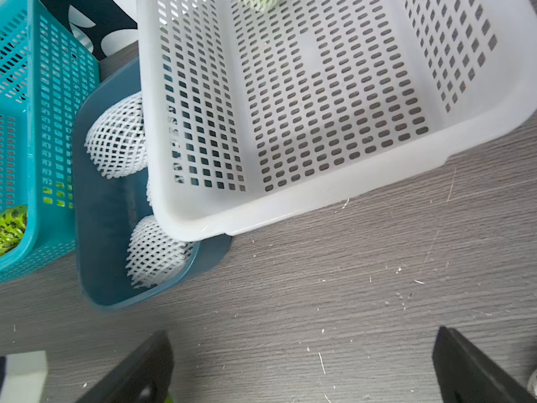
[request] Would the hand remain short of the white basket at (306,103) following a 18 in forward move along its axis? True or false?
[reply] false
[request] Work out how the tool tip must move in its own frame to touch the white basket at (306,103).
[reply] 0.3 in left / 1.2 in up / 9.2 in forward
